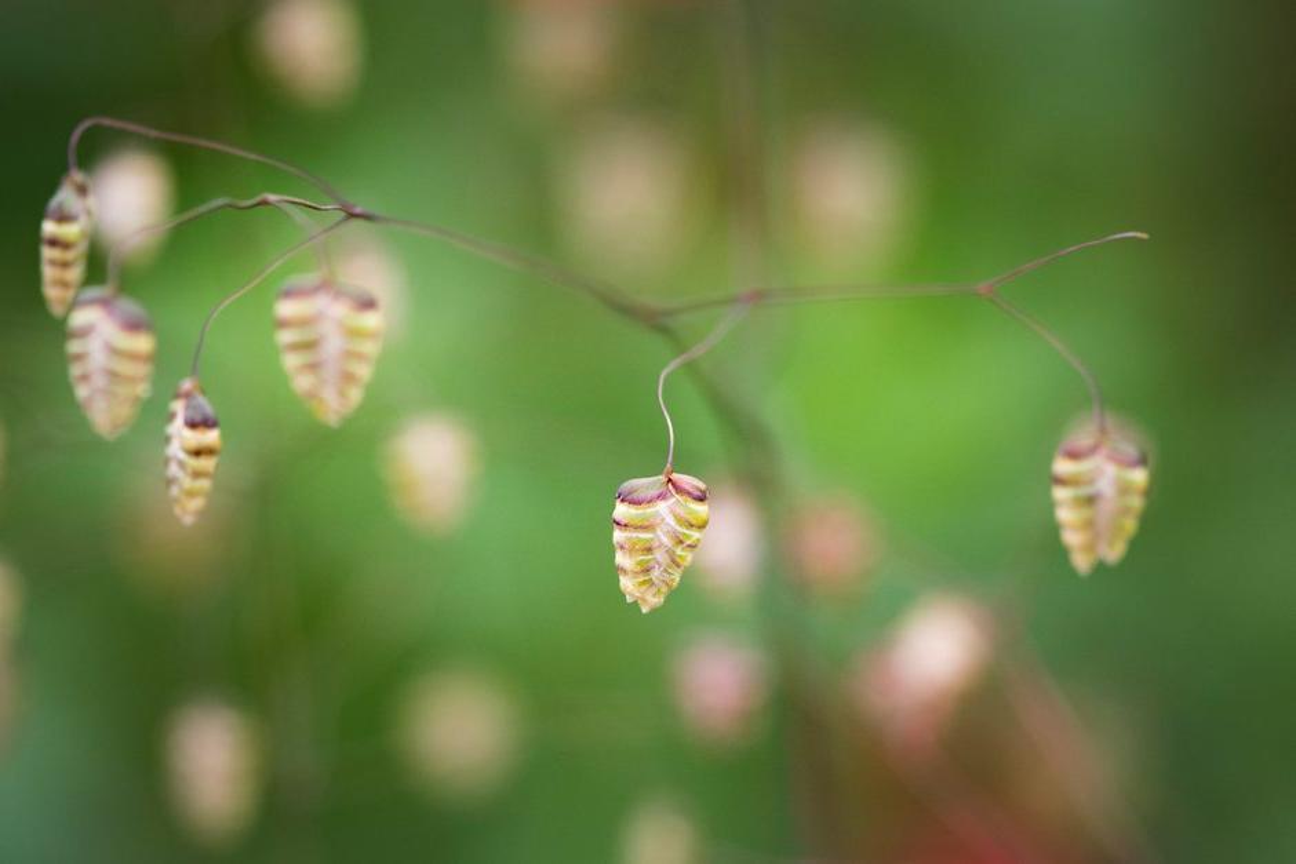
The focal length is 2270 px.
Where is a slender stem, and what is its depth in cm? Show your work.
Pixel: (881, 290)
Endpoints: (658, 314), (1146, 236)
Apparent span = sqrt((1146 - 658)**2 + (314 - 236)**2) = 494 px
Actual span ~ 2.0 cm
Distance from the camera = focal length * actual span / apparent span = 2270 * 2.0 / 494 = 9.2 cm
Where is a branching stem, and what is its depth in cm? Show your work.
Pixel: (556, 274)
Endpoints: (68, 159), (1085, 365)
Apparent span = sqrt((1085 - 68)**2 + (365 - 159)**2) = 1038 px
Actual span ~ 4.1 cm
Distance from the camera = focal length * actual span / apparent span = 2270 * 4.1 / 1038 = 9.0 cm
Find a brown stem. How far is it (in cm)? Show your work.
Pixel: (195, 142)
Endpoints: (76, 126), (349, 203)
Apparent span = sqrt((349 - 76)**2 + (203 - 126)**2) = 284 px
Actual span ~ 1.1 cm
Distance from the camera = focal length * actual span / apparent span = 2270 * 1.1 / 284 = 8.8 cm
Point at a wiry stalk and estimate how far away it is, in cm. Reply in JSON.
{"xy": [687, 360], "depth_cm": 8.9}
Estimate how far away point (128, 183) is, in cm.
10.5
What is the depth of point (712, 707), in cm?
10.8
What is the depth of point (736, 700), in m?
0.11
